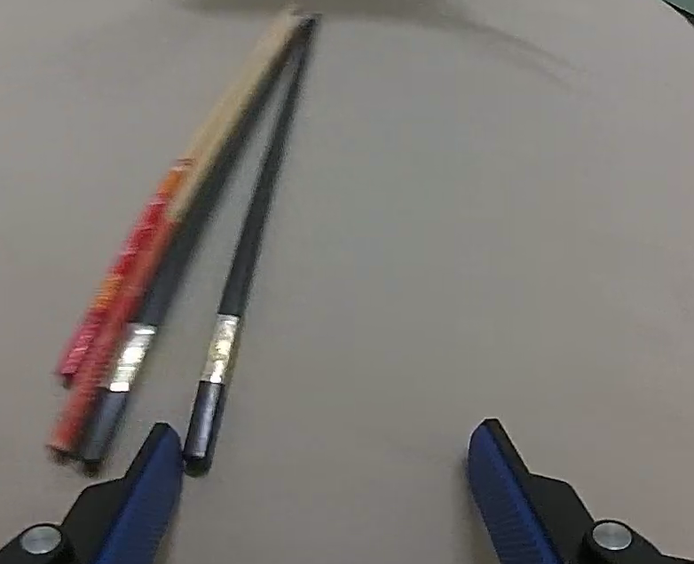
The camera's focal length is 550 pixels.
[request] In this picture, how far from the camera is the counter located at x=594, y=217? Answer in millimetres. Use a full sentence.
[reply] The z-distance from the camera to the counter located at x=594, y=217 is 175mm.
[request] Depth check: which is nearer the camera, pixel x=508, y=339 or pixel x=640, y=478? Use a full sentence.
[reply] Of pixel x=508, y=339 and pixel x=640, y=478, the camera is closer to pixel x=640, y=478.
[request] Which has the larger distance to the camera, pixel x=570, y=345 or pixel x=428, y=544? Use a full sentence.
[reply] Of pixel x=570, y=345 and pixel x=428, y=544, the camera is farther from pixel x=570, y=345.
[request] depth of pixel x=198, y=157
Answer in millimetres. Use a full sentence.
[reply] The picture puts pixel x=198, y=157 at a depth of 186mm.
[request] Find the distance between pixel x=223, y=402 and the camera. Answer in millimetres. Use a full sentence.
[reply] Pixel x=223, y=402 is at a depth of 129mm.
